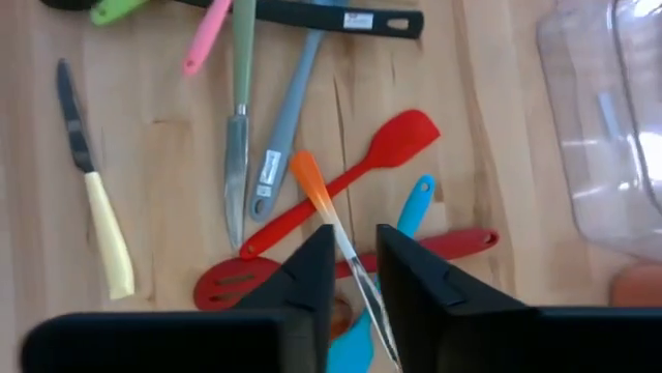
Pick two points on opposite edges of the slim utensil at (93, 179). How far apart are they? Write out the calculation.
True size ~ 21.6 cm
Edges: (61, 59), (124, 296)
Apparent size = sqrt((124 - 61)**2 + (296 - 59)**2) = 245 px
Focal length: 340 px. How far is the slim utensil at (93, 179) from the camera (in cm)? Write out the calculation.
Depth = focal length * true size / apparent size = 340 * 21.6 / 245 = 30.0 cm
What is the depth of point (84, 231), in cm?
28.9
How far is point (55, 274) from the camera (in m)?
0.285
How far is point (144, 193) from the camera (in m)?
0.293
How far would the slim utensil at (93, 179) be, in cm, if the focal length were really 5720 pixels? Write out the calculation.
Depth = focal length * true size / apparent size = 5720 * 21.6 / 245 = 504.3 cm
